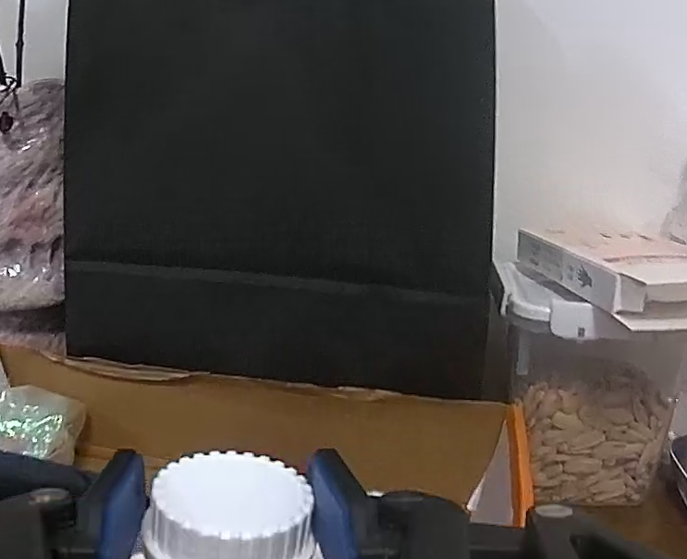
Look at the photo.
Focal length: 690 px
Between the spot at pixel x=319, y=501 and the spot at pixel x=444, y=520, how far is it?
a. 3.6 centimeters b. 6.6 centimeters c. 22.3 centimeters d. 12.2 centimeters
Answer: a. 3.6 centimeters
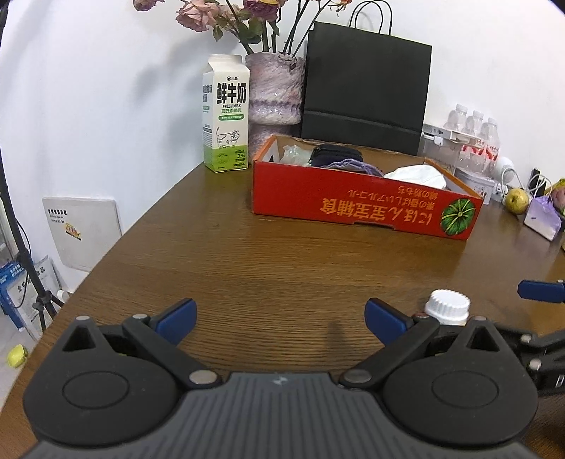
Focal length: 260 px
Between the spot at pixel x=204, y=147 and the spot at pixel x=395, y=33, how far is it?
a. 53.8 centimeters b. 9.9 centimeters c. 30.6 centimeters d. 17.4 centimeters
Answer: a. 53.8 centimeters
